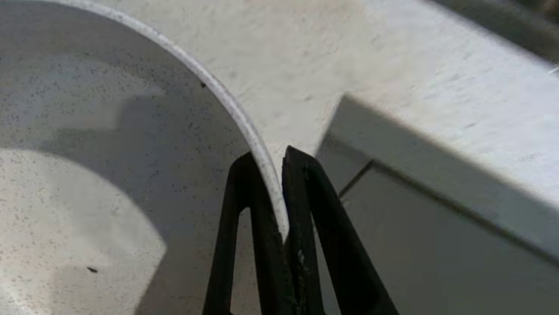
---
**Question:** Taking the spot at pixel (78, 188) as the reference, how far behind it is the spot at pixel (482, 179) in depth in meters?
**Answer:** Approximately 0.116 m

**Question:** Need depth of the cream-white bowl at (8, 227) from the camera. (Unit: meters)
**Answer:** Approximately 0.157 m

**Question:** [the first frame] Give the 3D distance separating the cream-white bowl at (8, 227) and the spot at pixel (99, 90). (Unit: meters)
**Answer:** Approximately 0.057 m

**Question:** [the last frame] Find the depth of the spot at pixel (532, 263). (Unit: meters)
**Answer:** Approximately 0.362 m

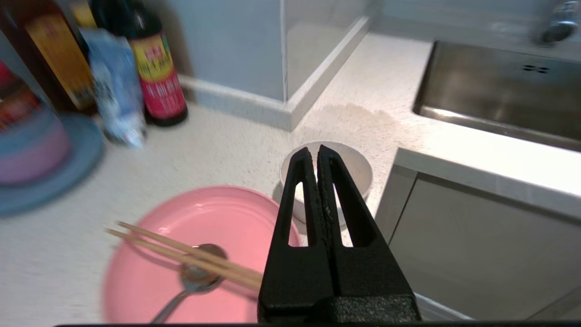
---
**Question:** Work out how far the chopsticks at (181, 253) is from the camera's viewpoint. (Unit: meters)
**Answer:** Approximately 0.316 m

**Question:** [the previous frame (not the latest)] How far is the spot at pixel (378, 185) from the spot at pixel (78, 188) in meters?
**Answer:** Approximately 0.236 m

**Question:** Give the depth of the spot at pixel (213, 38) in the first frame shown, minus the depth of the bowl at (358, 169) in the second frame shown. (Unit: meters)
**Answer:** -0.110 m

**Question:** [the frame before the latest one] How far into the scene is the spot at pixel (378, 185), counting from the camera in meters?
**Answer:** Approximately 0.355 m

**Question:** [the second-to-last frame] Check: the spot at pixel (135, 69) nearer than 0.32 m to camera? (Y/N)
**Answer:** Y

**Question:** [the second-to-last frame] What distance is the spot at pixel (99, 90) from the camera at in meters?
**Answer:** Approximately 0.152 m

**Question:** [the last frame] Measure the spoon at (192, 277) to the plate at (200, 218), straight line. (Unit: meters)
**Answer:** Approximately 0.078 m

